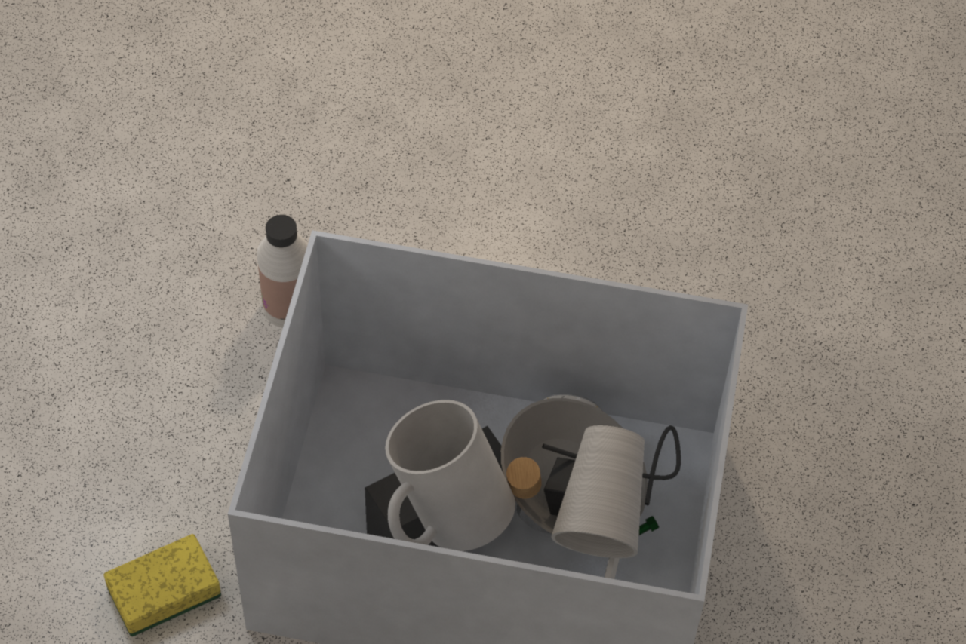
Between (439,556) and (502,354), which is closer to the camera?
(439,556)

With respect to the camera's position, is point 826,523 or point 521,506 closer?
point 521,506

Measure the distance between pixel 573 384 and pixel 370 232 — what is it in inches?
11.75

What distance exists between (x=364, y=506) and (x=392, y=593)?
0.666ft

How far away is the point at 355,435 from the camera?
6.684 feet

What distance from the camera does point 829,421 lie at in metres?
2.06

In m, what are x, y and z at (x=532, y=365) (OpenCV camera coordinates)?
(0.047, 0.042, 2.011)

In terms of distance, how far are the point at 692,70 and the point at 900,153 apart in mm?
246

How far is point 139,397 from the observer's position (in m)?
2.06

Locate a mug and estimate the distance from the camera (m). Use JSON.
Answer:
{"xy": [451, 490], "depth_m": 1.786}

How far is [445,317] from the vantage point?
197.2 centimetres

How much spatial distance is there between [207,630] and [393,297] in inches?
13.86

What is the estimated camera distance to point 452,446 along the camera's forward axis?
1.86 m

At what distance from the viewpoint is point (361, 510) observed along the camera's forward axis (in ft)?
6.53

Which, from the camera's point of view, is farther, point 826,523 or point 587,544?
point 826,523

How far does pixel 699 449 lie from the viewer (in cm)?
203.8

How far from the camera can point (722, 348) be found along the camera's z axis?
192.7 centimetres

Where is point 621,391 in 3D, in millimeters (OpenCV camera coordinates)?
(134, 67, 2018)
